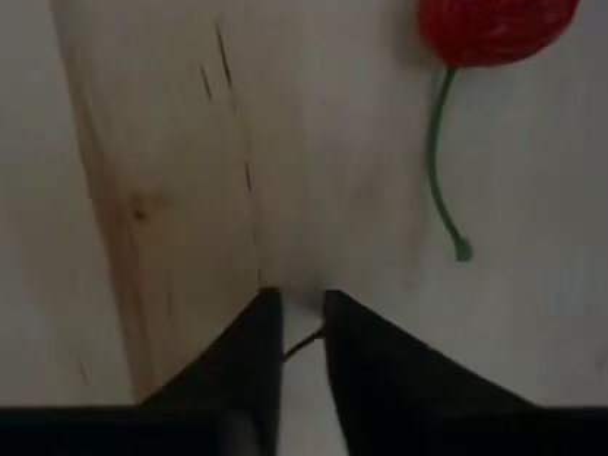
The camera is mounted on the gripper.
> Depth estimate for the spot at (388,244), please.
112 millimetres
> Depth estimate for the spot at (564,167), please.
113 millimetres
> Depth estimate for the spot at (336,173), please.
105 millimetres
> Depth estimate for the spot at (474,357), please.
126 millimetres
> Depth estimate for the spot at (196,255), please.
106 millimetres
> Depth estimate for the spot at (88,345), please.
108 millimetres
